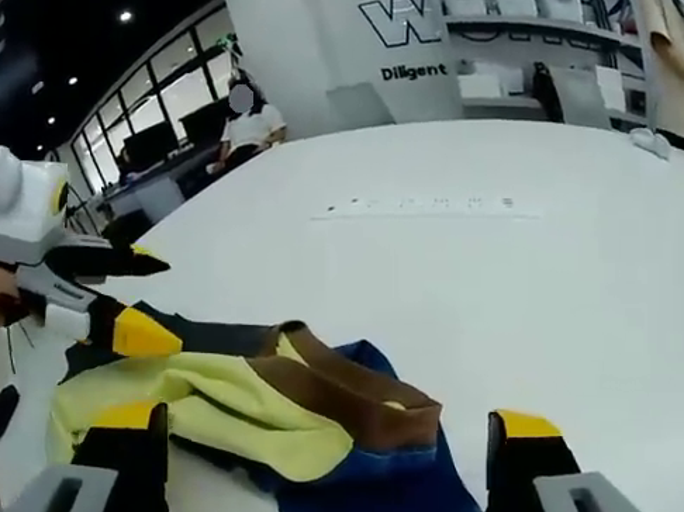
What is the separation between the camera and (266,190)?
559mm

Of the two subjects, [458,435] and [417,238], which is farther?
[417,238]

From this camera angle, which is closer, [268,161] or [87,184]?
[268,161]

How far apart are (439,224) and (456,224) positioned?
0.061 feet

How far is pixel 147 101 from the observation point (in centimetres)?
329.4

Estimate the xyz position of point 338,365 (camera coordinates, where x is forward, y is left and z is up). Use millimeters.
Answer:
(157, 1, -61)

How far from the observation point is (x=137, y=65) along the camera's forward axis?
282.9 centimetres

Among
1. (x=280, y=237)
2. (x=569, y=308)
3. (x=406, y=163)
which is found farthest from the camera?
(x=406, y=163)

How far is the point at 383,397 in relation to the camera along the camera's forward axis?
12.7cm

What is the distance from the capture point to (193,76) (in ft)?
9.678

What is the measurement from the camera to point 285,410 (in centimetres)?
11.8

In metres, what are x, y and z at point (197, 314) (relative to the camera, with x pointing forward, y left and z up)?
(0.271, 0.146, -0.058)

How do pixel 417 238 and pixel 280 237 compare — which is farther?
pixel 280 237

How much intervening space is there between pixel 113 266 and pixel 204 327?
0.102 m

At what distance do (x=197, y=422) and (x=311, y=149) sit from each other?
76.7 cm

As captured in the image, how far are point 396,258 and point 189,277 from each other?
254 mm

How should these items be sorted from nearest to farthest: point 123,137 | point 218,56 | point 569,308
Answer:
1. point 569,308
2. point 218,56
3. point 123,137

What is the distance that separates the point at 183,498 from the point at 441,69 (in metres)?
2.647

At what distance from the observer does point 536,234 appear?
9.97 inches

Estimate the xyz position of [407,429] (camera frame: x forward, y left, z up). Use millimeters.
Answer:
(106, -29, -72)

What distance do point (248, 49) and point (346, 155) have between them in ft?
7.227

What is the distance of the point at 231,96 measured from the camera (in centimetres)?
198.9

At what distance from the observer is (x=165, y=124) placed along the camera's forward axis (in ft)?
7.814
